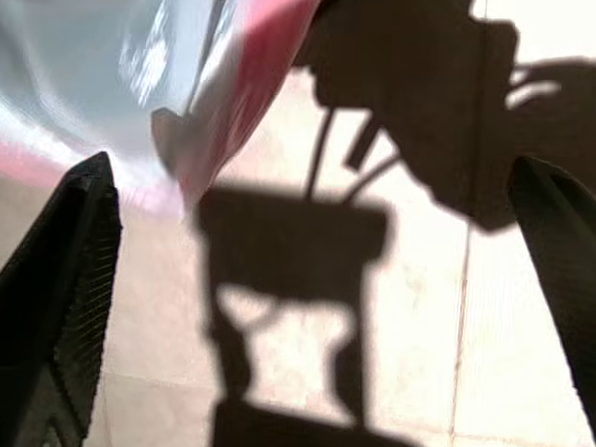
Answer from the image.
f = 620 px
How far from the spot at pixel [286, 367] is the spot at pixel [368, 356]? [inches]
2.7 in

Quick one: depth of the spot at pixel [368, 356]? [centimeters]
48.4 cm

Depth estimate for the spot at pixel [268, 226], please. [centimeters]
47.0 cm

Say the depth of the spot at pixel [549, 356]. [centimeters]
44.7 cm

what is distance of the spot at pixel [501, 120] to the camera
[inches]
15.9 in

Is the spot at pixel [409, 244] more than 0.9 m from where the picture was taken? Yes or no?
No

